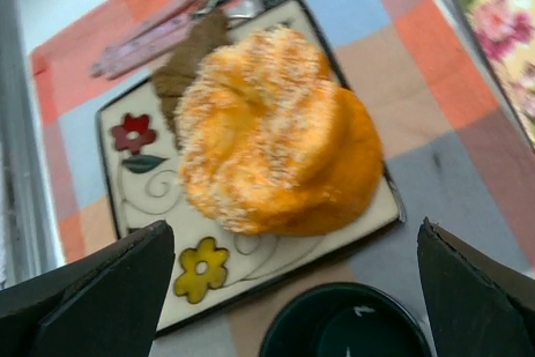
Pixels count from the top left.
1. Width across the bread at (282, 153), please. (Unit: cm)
~12.2 cm
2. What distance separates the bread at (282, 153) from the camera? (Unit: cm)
~23.7 cm
